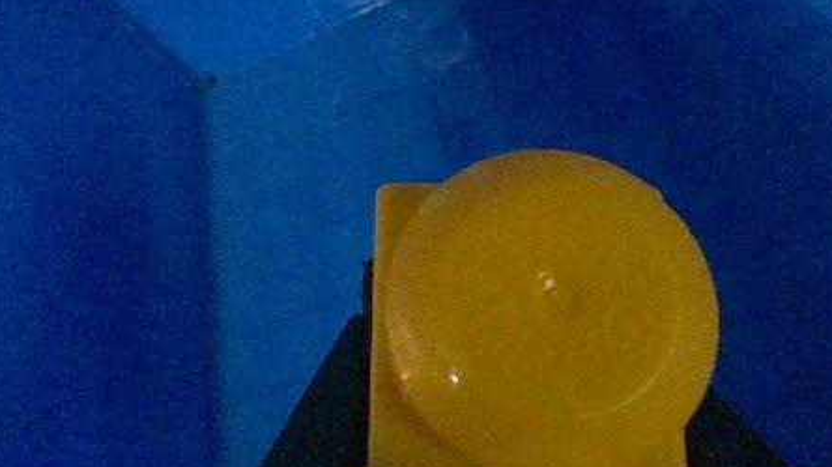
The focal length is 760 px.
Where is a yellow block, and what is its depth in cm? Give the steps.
Pixel: (531, 367)
Edge pixels: (371, 377), (707, 385)
Size in pixels = √((707 - 371)² + (385 - 377)²) = 336 px
Actual size ≈ 3.1 cm
Depth = focal length · actual size / size in pixels = 760 · 3.1 / 336 = 7.0 cm
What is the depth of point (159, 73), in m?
0.382
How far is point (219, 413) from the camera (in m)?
0.311
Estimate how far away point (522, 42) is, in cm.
35.4
